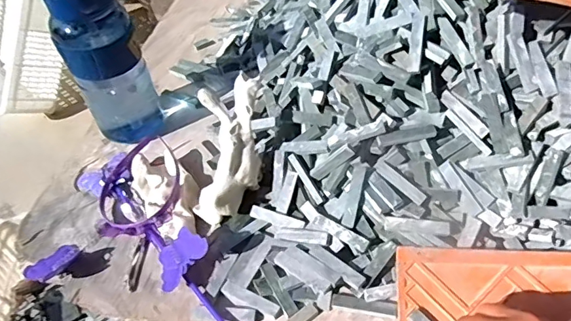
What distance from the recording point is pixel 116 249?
0.520 metres

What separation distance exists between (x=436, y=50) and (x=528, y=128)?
12.2 cm

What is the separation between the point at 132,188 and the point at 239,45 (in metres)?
0.311

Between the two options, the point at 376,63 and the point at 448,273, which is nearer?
the point at 448,273

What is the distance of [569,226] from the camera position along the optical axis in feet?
1.483

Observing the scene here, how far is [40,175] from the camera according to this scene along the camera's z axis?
1.184 metres

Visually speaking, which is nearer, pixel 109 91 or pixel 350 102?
pixel 350 102

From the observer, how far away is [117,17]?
0.554m

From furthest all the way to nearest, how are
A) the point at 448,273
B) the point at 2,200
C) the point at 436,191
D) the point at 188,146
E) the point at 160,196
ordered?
the point at 2,200, the point at 188,146, the point at 160,196, the point at 436,191, the point at 448,273

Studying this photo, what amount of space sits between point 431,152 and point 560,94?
135 mm

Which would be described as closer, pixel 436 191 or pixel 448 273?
pixel 448 273

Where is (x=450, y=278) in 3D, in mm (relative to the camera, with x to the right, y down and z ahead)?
(154, 110, 435)

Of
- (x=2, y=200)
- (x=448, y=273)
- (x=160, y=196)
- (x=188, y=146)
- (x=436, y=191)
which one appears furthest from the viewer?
(x=2, y=200)

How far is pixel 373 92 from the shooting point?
50.9 centimetres

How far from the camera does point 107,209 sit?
56.0 cm

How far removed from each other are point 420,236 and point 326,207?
0.340 ft

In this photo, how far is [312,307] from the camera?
0.463 metres

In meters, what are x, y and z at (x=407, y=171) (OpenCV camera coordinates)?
(0.129, 0.012, 0.498)

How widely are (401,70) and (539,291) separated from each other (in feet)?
0.824

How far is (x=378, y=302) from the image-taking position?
0.454 metres

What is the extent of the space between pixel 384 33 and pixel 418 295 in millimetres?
271

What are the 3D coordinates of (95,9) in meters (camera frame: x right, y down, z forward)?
(-0.194, -0.155, 0.513)

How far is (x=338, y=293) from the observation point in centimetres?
47.1
